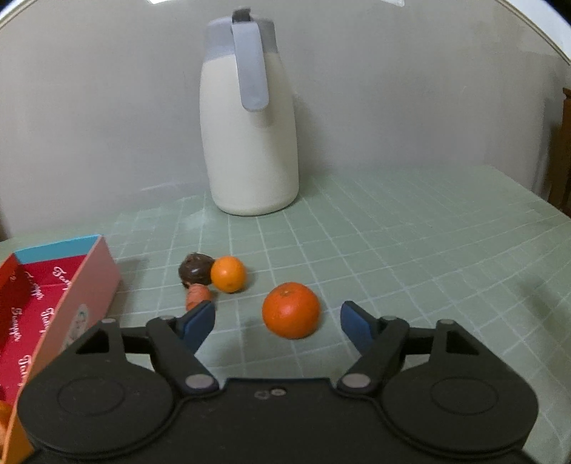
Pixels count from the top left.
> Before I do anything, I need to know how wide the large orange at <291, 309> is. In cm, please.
4.1 centimetres
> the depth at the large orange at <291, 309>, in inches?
6.8 inches
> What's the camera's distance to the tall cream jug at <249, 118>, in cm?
27.4 centimetres
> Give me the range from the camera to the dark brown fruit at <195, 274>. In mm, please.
229 millimetres
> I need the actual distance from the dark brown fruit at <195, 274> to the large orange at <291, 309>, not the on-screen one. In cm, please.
10.2 centimetres
